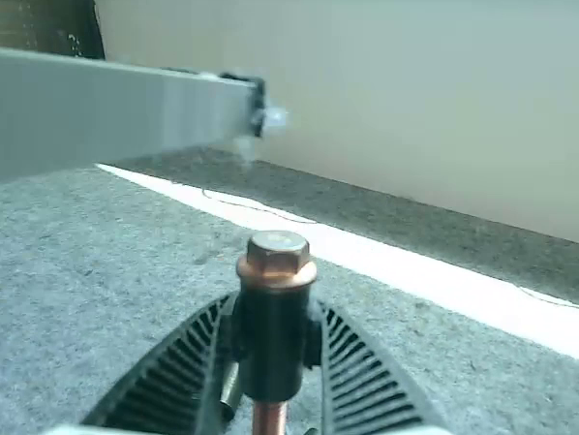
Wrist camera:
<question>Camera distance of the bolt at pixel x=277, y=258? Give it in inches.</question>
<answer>about 4.2 in</answer>
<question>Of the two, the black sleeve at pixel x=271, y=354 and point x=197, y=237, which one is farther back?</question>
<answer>point x=197, y=237</answer>
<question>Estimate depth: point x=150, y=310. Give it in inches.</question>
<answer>about 13.0 in</answer>
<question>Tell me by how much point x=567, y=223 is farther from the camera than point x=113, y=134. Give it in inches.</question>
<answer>about 12.5 in</answer>
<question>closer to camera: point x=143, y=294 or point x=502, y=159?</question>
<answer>point x=143, y=294</answer>
